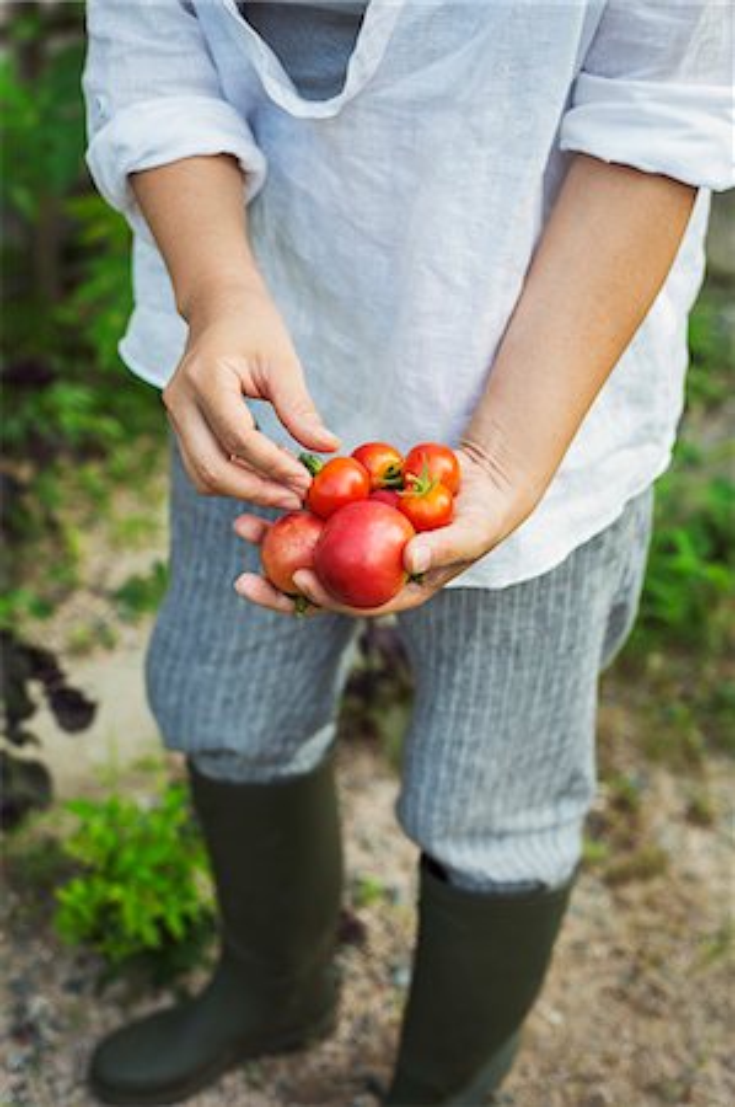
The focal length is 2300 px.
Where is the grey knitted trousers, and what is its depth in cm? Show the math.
Pixel: (463, 687)
Opposite edges: (153, 643), (591, 722)
Size in the image = √((591 - 153)² + (722 - 643)²) = 445 px
True size ≈ 37.2 cm
Distance = focal length × true size / size in the image = 2300 × 37.2 / 445 = 192.3 cm
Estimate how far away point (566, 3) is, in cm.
158.2
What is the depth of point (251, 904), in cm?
218.7
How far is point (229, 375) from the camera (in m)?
1.649
